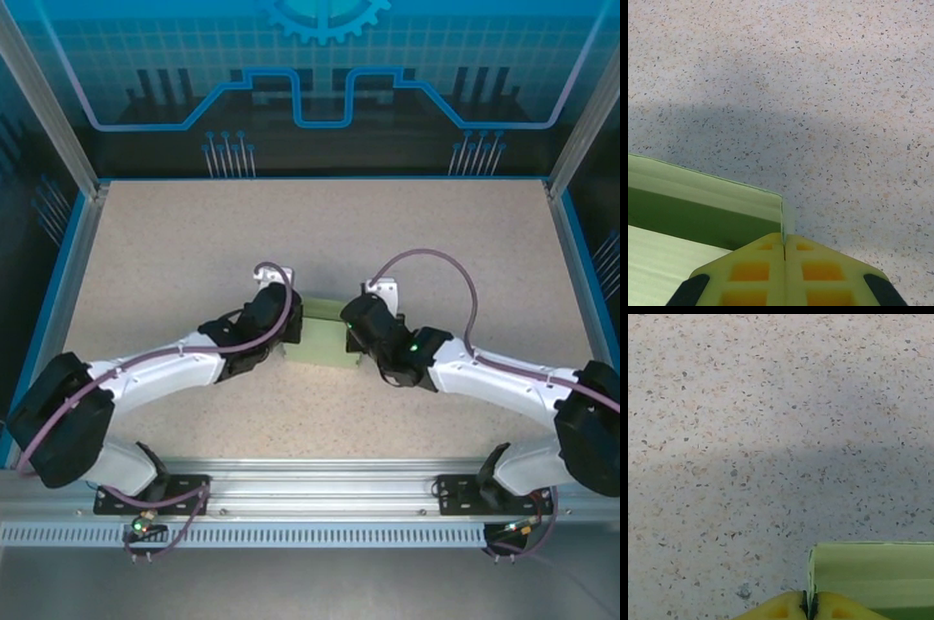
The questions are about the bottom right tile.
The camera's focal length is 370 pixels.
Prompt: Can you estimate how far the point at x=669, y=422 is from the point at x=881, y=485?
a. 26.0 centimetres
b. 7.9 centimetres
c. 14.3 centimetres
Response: c

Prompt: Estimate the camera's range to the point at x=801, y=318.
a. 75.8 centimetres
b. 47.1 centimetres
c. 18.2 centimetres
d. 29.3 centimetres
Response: d

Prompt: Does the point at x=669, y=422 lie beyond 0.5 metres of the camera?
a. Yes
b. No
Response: b

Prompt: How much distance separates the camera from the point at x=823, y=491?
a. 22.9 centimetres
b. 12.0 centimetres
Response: a

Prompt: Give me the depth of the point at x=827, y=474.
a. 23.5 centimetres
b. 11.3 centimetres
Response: a

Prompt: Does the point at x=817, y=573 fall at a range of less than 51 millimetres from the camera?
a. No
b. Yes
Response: a

